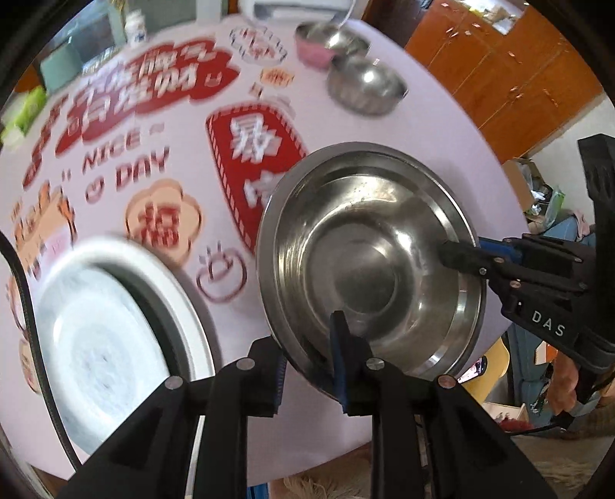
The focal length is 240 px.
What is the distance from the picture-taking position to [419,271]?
6.31 inches

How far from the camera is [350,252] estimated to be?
158mm

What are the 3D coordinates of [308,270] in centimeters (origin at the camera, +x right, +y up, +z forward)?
(0.1, -0.6, 14.5)

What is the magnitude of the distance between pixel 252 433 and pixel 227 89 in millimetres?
396

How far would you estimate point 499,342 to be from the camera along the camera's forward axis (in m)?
0.573

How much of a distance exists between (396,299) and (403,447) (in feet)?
0.416

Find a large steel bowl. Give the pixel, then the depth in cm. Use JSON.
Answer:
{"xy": [368, 261], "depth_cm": 16.1}

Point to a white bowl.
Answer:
(107, 345)

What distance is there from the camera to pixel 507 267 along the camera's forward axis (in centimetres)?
9.6

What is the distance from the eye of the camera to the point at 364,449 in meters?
0.171

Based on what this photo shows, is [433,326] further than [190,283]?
No

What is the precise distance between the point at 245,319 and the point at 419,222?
0.155 metres

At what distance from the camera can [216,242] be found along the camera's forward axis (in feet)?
0.642

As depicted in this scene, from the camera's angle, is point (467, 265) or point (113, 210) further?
point (113, 210)

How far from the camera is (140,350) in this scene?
0.146m

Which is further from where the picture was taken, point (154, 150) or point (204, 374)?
point (154, 150)

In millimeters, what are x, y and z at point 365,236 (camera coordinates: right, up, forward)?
(42, 17, 162)

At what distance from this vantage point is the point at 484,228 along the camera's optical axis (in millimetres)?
275

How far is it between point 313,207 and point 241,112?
19.6 centimetres
